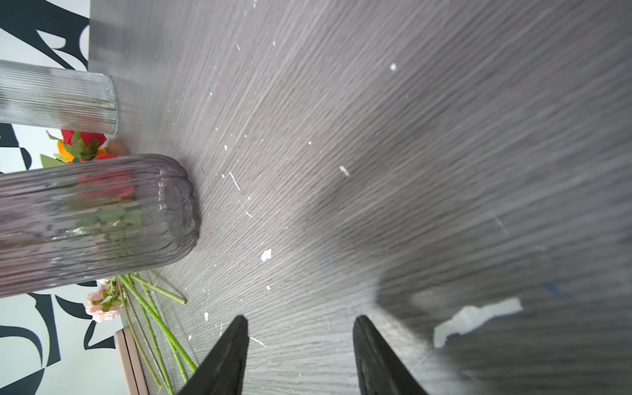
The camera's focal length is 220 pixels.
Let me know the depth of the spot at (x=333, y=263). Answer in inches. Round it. It's 4 in away.
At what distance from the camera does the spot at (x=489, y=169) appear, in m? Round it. 0.07 m, roughly.
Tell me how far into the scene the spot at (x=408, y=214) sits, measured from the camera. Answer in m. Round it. That's 0.09 m.
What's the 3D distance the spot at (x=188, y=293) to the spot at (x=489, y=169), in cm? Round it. Approximately 30 cm.
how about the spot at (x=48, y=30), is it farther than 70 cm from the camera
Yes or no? no
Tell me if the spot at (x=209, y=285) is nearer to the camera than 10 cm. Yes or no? no
